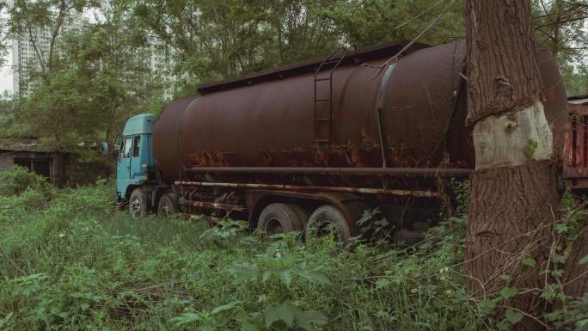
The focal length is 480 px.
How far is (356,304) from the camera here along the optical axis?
3502 mm

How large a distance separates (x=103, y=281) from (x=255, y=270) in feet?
6.70

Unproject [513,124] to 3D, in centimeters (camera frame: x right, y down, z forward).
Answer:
(155, -29, 338)

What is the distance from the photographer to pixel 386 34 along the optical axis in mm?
11273

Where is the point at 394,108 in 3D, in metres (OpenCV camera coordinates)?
(1.23, -0.70, 5.89)

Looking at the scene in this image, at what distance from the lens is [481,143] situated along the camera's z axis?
3514 millimetres

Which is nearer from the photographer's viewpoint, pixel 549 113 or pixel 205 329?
pixel 205 329

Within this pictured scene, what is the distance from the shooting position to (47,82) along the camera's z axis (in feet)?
64.8

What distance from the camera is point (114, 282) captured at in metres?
4.43

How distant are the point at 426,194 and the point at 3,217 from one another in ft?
23.3

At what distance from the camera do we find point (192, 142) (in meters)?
9.70

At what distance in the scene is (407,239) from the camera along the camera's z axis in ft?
19.3

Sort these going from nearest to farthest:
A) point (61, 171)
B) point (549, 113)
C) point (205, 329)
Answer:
point (205, 329) < point (549, 113) < point (61, 171)

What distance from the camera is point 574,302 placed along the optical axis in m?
2.76

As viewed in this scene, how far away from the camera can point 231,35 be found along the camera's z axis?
46.8 ft

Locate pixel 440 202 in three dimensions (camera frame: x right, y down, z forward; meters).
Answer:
(1.71, 0.43, 5.58)

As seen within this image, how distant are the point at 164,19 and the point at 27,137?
38.0 ft

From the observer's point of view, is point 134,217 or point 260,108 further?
point 134,217

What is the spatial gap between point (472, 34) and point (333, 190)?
11.8 ft

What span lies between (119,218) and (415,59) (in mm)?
6005

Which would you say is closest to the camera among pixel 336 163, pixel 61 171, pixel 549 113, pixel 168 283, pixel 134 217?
pixel 168 283

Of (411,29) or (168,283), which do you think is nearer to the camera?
(168,283)

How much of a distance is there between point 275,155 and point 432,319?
15.7ft
